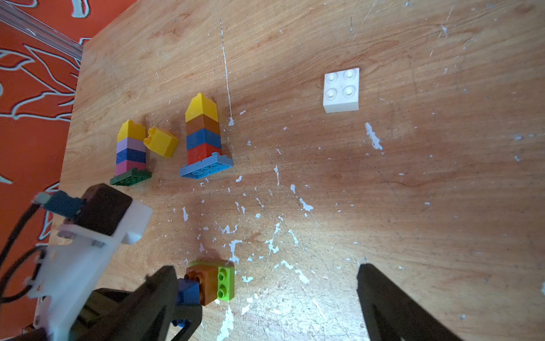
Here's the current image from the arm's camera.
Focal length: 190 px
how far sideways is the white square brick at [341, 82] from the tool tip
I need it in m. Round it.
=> 0.07 m right
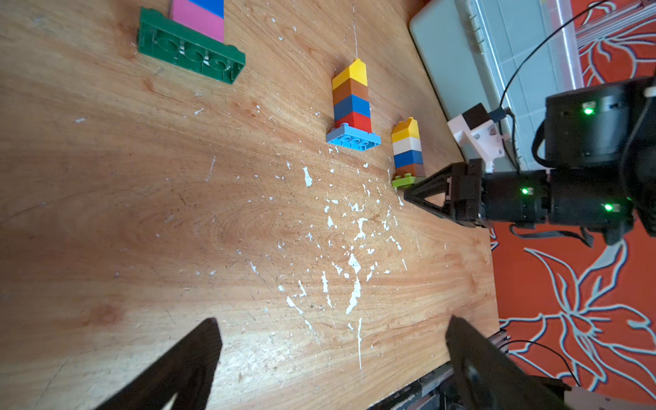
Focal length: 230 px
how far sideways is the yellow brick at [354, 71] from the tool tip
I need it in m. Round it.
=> 0.03 m right
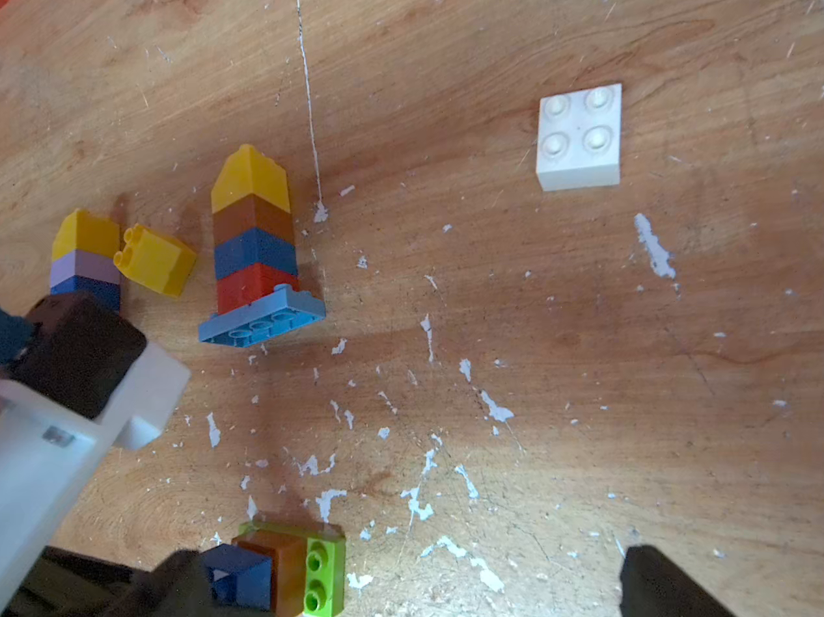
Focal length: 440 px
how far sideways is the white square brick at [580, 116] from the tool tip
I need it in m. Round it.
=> 0.07 m right
